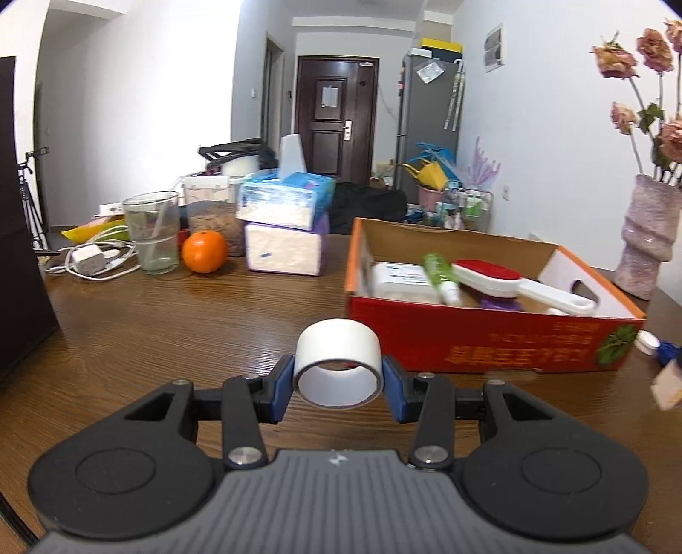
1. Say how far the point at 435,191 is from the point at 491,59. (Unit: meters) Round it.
About 1.19m.
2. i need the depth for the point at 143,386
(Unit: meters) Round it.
It's roughly 0.22m from the lens.
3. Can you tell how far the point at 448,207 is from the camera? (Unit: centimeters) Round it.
Looks like 209cm.
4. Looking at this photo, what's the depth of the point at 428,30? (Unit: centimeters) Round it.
Its depth is about 262cm.
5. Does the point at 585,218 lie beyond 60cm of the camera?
yes
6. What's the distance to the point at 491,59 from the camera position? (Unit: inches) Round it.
65in from the camera.
